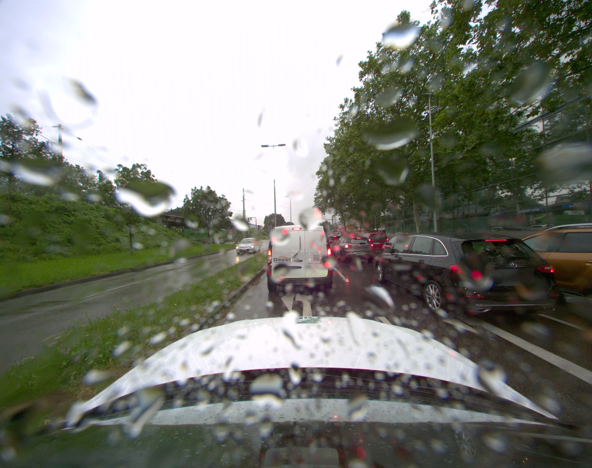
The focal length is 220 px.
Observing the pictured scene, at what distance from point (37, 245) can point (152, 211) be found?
7.36 meters

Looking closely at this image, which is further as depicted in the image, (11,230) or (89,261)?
(11,230)

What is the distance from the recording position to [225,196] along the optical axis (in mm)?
32092

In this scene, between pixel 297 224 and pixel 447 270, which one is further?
pixel 297 224

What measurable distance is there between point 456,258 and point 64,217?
29.8 meters

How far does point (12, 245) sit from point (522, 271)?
23.7m

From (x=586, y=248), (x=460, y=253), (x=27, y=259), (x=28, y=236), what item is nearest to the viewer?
(x=460, y=253)

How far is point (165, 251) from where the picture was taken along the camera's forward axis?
22391 millimetres

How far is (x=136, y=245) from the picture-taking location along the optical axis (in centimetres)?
2264

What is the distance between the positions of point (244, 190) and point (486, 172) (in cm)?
4596

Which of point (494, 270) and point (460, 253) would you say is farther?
point (460, 253)

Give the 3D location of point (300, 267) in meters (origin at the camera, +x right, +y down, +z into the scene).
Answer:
(0.01, 0.86, 5.57)

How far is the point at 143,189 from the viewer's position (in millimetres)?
17599

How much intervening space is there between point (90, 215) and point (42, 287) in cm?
1928

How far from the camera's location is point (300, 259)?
5576mm

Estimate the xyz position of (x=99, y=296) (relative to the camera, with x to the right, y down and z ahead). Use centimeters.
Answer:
(-605, 190, 670)

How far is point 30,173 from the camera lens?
1579 centimetres

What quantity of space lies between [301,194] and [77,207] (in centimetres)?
3079

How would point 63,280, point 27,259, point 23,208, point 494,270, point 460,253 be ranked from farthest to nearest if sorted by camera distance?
point 23,208, point 27,259, point 63,280, point 460,253, point 494,270

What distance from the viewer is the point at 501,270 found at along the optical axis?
3592 millimetres

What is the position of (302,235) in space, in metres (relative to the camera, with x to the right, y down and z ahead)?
(0.06, 0.07, 5.64)

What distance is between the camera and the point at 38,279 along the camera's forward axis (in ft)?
28.0

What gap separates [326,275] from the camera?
5.57 metres
